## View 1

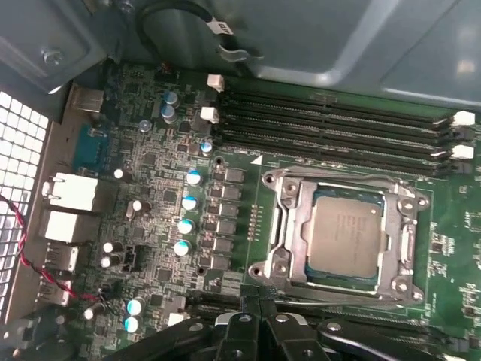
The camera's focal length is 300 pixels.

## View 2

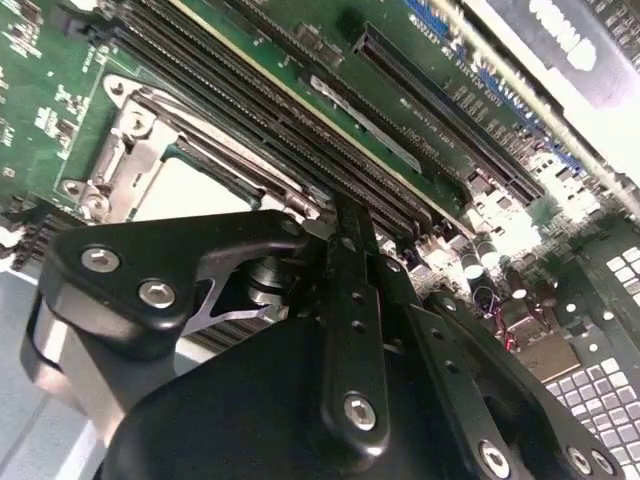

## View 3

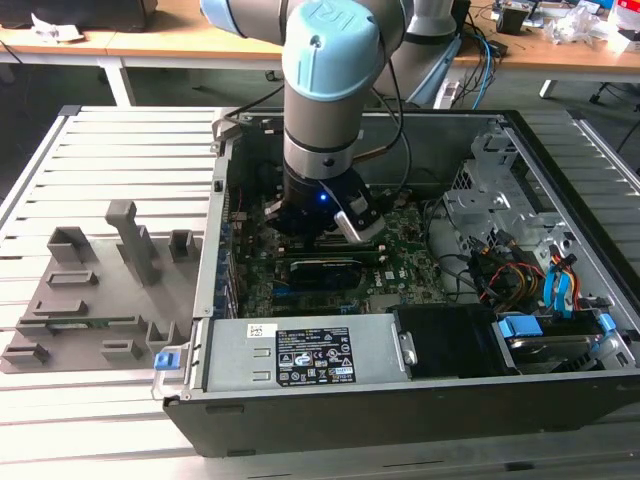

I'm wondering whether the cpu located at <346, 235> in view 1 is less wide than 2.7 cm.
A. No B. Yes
A. No
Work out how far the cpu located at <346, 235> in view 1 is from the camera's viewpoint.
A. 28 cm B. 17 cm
B. 17 cm
